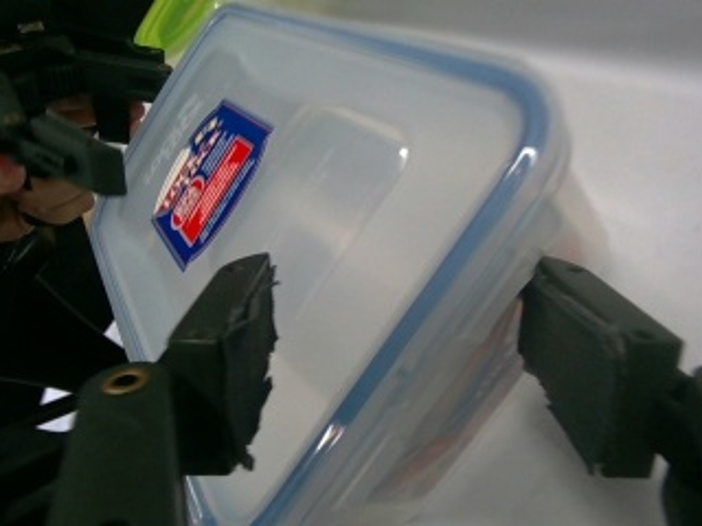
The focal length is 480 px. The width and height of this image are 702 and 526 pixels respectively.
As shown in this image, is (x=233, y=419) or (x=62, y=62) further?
(x=62, y=62)

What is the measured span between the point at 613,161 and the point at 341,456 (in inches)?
5.11

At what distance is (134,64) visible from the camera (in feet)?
0.846

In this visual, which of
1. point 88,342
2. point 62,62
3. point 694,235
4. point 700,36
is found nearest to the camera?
point 694,235

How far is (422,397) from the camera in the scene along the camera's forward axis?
9.2cm

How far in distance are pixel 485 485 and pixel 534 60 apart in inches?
6.28

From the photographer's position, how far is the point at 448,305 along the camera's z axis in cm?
8.7

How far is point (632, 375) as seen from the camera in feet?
0.213

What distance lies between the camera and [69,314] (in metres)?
0.481

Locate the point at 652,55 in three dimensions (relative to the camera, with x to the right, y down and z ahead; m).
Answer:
(0.103, -0.071, 0.159)

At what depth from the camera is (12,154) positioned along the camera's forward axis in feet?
0.676

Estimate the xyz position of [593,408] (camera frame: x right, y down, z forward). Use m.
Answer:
(0.036, 0.022, 0.070)

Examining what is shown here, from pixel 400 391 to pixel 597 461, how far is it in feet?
0.111

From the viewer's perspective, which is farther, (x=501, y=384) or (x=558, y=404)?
(x=501, y=384)

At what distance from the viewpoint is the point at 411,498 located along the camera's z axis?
139 millimetres

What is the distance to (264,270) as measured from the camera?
87 millimetres

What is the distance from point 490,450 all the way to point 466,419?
0.048 ft
